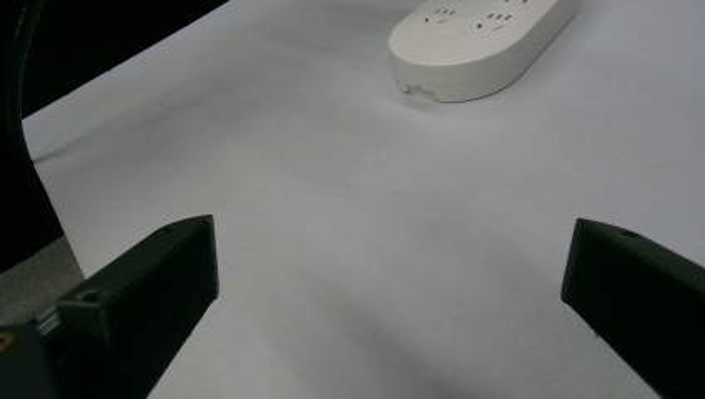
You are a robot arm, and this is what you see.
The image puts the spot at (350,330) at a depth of 6.6 inches.
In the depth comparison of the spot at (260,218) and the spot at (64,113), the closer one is the spot at (260,218).
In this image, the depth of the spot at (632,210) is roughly 6.6 inches.
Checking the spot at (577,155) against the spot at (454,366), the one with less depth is the spot at (454,366).
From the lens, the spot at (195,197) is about 10.4 inches away.
